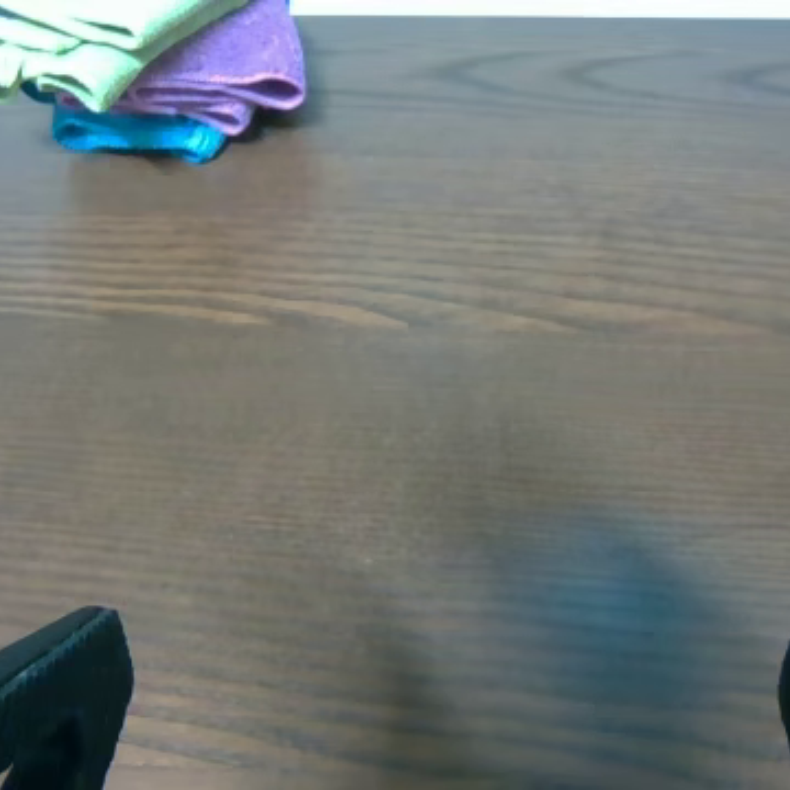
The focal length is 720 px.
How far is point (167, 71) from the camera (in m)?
0.365
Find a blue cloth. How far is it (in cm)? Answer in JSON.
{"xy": [139, 132], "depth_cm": 39.8}
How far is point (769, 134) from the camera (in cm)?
42.4
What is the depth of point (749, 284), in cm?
33.4
